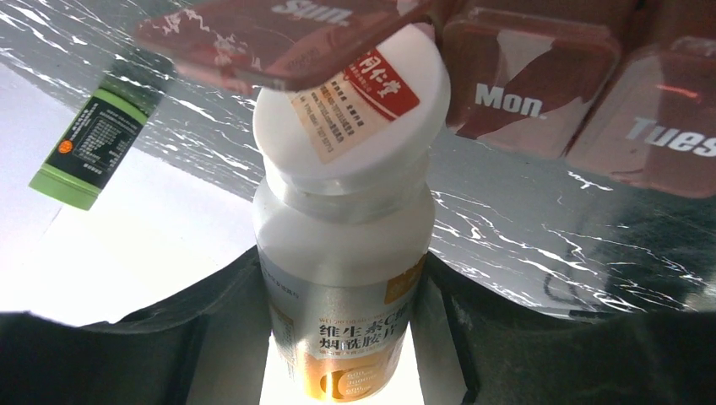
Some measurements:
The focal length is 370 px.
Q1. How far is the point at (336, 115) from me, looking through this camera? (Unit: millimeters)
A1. 73 millimeters from the camera.

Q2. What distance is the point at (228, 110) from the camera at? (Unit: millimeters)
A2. Estimated at 231 millimeters.

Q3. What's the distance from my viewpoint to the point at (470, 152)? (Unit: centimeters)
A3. Close to 14.8 centimeters.

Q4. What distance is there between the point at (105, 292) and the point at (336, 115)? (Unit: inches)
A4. Looks like 28.3 inches.

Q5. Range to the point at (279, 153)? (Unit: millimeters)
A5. The point at (279, 153) sits about 73 millimeters away.

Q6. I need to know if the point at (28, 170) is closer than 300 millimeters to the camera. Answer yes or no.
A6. no

